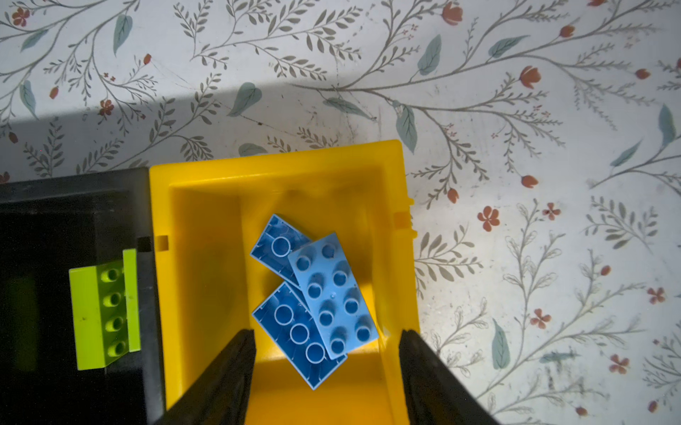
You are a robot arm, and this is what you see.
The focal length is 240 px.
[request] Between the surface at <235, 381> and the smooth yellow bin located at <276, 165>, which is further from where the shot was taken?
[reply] The smooth yellow bin located at <276, 165> lies farther out.
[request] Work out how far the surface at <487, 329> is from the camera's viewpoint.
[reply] Roughly 182 millimeters.
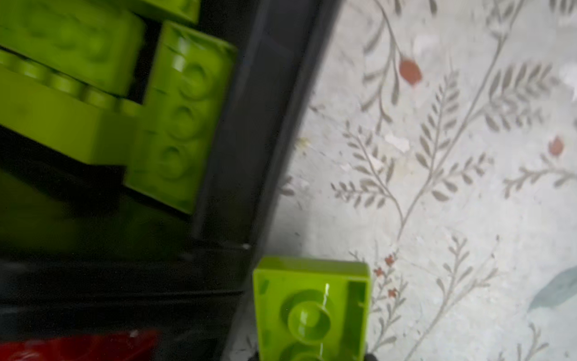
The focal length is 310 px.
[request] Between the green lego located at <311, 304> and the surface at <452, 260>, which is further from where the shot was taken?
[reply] The surface at <452, 260> lies farther out.
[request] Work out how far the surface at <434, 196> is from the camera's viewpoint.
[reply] Roughly 119 millimeters.
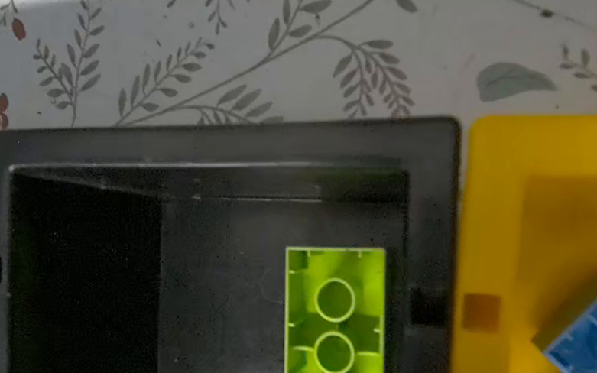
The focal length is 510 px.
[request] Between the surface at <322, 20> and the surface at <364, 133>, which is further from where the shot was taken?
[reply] The surface at <322, 20> lies farther out.
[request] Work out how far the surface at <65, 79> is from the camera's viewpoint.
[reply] Roughly 226 millimeters.
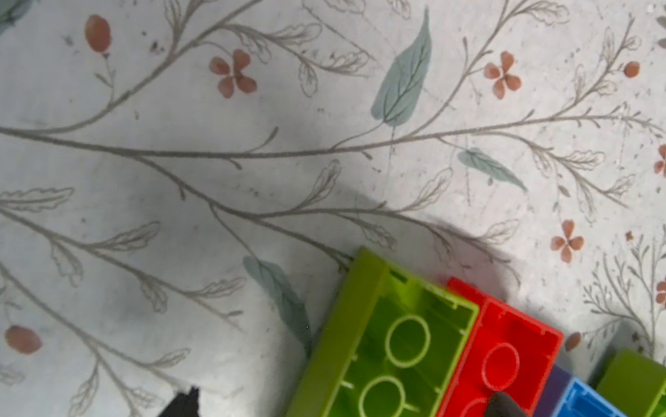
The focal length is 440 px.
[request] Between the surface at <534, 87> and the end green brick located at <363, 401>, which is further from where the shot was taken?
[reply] The surface at <534, 87> lies farther out.
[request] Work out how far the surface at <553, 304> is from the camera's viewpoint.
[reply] Roughly 162 millimeters.
